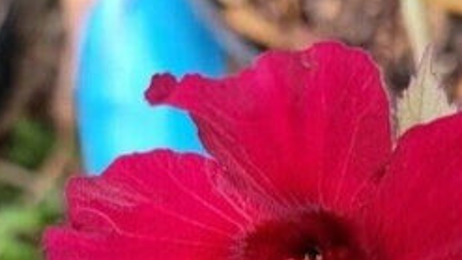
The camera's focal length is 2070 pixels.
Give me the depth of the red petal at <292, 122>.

about 38.9 cm

